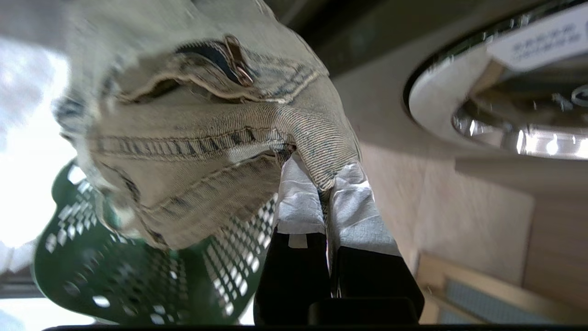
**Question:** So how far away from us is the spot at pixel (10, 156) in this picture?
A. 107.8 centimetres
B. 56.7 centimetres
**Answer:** B

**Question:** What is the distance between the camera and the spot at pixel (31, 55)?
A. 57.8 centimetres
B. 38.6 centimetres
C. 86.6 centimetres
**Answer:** A

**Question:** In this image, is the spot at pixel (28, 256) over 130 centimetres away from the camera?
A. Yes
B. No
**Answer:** B

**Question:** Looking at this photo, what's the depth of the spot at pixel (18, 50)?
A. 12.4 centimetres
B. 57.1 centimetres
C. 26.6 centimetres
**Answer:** B

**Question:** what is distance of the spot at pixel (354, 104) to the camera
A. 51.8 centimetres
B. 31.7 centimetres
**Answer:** A

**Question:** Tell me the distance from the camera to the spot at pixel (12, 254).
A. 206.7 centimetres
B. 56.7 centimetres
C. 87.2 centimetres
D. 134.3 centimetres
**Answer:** B

